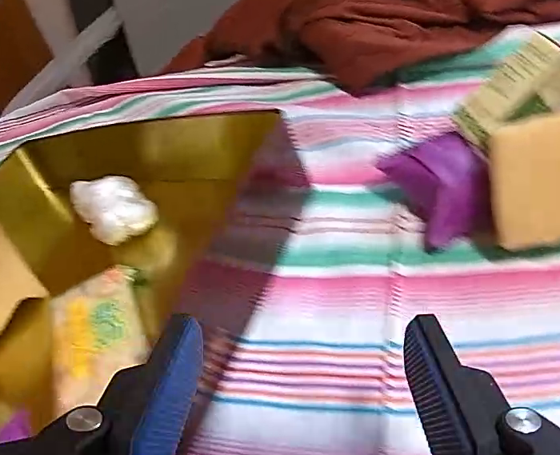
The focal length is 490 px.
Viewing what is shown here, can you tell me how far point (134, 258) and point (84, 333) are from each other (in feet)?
0.259

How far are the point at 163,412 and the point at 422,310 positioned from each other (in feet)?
0.481

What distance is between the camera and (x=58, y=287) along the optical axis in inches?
12.11

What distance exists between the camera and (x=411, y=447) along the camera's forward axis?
0.166 m

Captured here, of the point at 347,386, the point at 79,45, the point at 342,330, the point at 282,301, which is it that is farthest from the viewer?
the point at 79,45

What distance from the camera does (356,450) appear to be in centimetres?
17.1

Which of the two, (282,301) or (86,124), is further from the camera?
(86,124)

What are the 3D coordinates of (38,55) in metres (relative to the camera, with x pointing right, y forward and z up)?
(-0.787, 1.378, 0.539)

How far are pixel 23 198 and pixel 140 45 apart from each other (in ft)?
2.501

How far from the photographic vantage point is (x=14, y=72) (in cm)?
128.4

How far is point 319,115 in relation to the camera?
0.351m

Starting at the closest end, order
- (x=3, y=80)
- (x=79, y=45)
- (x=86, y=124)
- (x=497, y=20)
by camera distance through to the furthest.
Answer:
(x=497, y=20), (x=86, y=124), (x=79, y=45), (x=3, y=80)

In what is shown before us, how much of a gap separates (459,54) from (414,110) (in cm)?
6.9

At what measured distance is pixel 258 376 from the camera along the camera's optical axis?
209 mm

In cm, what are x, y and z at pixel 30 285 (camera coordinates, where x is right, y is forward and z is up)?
(-16.3, 29.2, -4.0)

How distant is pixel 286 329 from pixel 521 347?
104mm

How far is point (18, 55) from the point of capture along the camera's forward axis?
129.5 centimetres

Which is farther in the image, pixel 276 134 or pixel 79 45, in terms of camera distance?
pixel 79 45

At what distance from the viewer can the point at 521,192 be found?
0.196 meters

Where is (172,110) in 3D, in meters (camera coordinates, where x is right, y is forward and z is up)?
(-0.099, 0.432, 0.105)

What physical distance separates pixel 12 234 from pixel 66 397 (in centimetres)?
23.4

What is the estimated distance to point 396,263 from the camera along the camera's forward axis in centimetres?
23.3

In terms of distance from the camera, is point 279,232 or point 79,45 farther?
point 79,45
